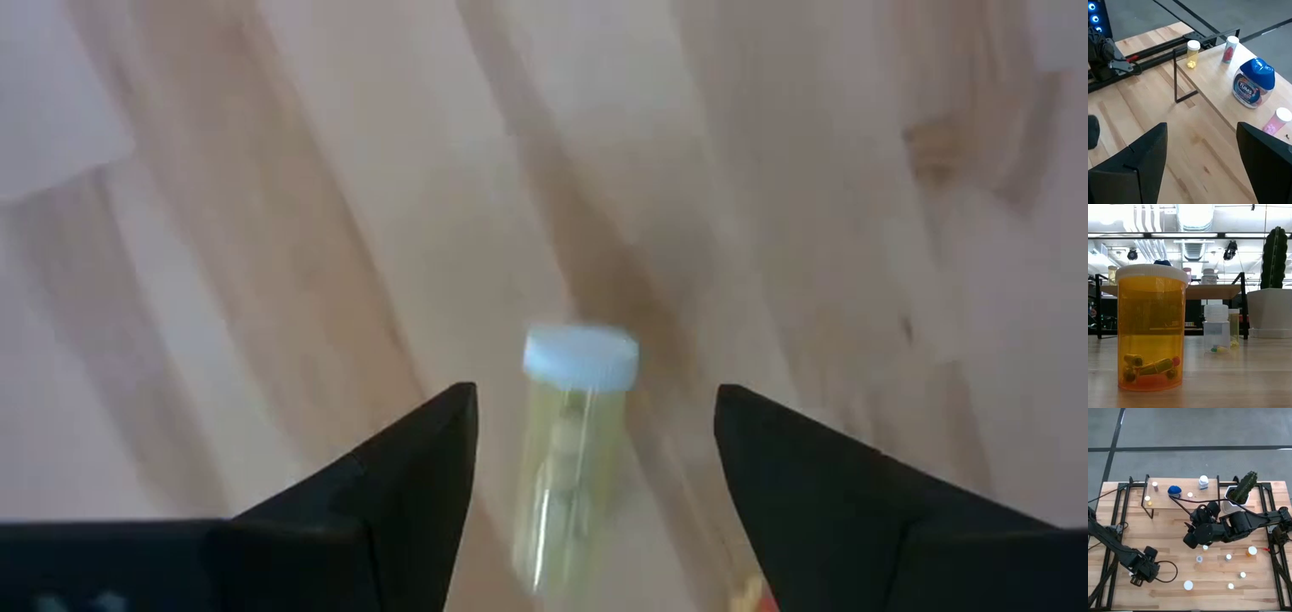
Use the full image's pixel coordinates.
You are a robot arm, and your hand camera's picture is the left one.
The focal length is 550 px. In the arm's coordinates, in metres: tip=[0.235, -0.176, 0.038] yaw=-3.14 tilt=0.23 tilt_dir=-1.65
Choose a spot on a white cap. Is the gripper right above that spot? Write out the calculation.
White cap: pixel (581, 358)
Going straight down, the gripper lands at: (588, 377)
Error right in the image ≈ -0.002 m
Error up in the image ≈ 0.005 m
Image right, in the arm's axes = (cos(yaw), sin(yaw)) = (cos(-3.14), sin(-3.14)) = (-1.000, -0.002)
Image up, in the arm's axes = (-sin(yaw), cos(yaw)) = (0.002, -1.000)
Move = error right × image right + error up × image up = -0.002 × (-1.000, -0.002) + 0.005 × (0.002, -1.000) = (0.002, -0.005) m
Goal = tip + move = (0.235, -0.176) + (0.002, -0.005) = (0.237, -0.181) m
Length of the move = √(0.002² + (-0.005)²) = 0.005 m
Lined up (within 0.02 m)? 0.005 < 0.02, so yes
